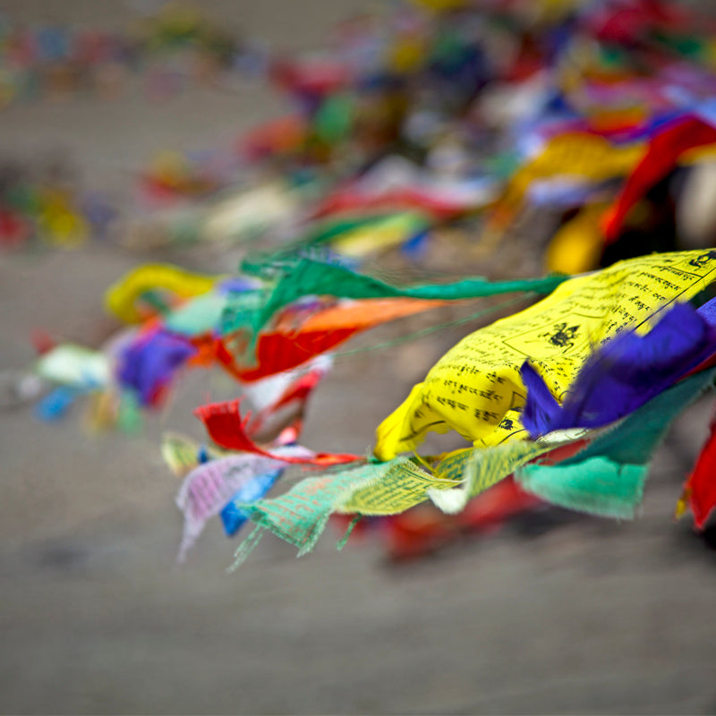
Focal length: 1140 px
Range to the purple prayer flag at (152, 362)? 1.4 m
